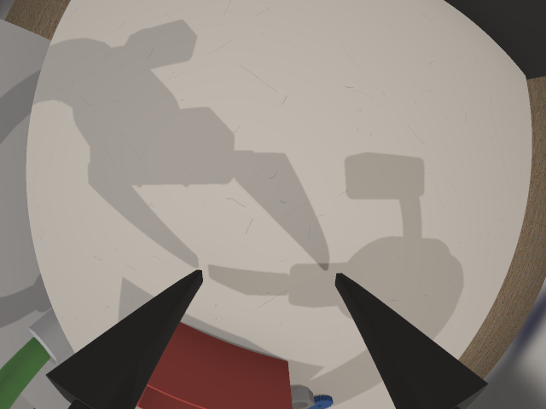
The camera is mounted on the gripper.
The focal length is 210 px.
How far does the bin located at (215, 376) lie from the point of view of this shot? It's 4.4 inches away.
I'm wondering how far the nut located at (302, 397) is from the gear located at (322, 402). ~1.7 inches
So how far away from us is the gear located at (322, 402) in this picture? Maybe 6.6 inches.
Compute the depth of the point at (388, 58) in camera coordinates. It's roughly 4.4 inches from the lens.
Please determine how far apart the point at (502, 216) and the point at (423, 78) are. I'd say 7.1 inches.
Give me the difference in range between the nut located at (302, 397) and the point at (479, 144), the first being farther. My estimate is 1.3 inches.
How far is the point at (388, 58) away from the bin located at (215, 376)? Approximately 10.2 inches.
